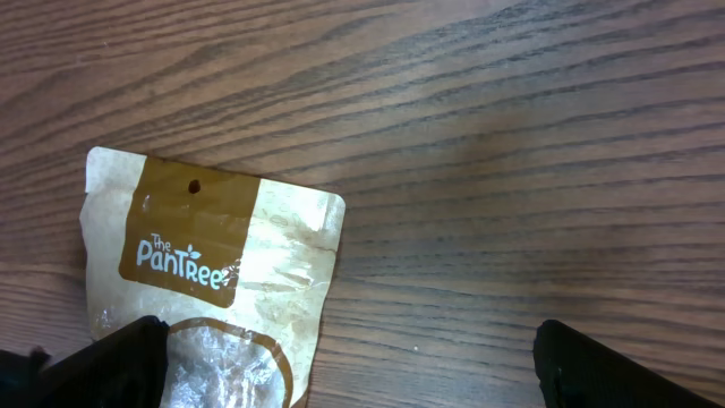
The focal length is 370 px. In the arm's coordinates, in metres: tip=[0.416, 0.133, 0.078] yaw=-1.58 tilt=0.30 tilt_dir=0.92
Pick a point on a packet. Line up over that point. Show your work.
Packet: pixel (212, 241)
Going straight down, the gripper lands at: (403, 235)
Error right in the picture ≈ -0.090 m
Error up in the picture ≈ -0.007 m
Picture right, in the arm's axes = (cos(yaw), sin(yaw)) = (cos(-1.58), sin(-1.58)) = (-0.009, -1.000)
Picture up, in the arm's axes = (-sin(yaw), cos(yaw)) = (1.000, -0.009)
Move = error right * picture right + error up * picture up = -0.090 * (-0.009, -1.000) + (-0.007) * (1.000, -0.009) = (-0.006, 0.090) m
Target = tip + move = (0.416, 0.133) + (-0.006, 0.090) = (0.410, 0.223) m
Length of the move = sqrt((-0.006)^2 + 0.090^2) = 0.090 m
Lined up before the move (within 0.02 m)? 0.090 >= 0.02, so no
